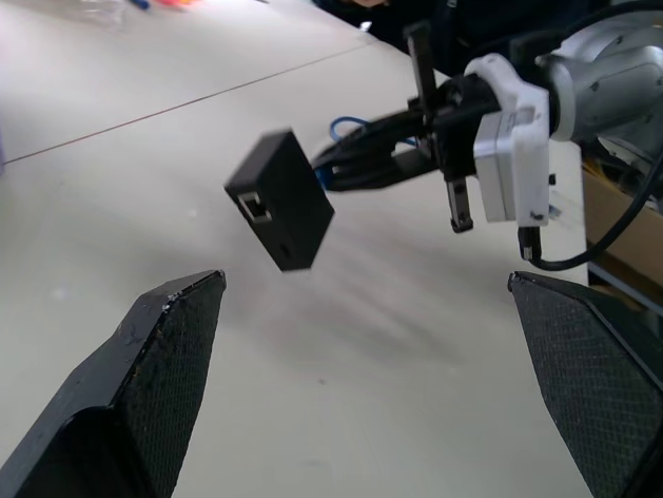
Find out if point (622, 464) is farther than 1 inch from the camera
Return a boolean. true
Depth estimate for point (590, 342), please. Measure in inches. about 2.8 inches
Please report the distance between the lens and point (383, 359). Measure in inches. about 9.3 inches
